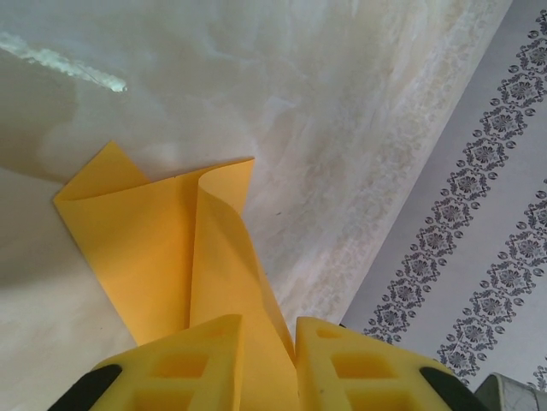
Along the viewing direction, how far away is the spot at (104,92), in centimetres? -> 7.7 cm
If I'm looking through this camera, how far away is the spot at (363,30), in centimetres? -> 16.4 cm
If I'm looking through this camera, how far away is the spot at (266,398), in centimetres? -> 11.6 cm
Tell me the distance between the spot at (446,101) and the spot at (363,30). Use centimetres. -> 34.8 cm
Check the photo: how much farther is the spot at (446,101) than the spot at (43,54), in centimetres? -> 38.4 cm
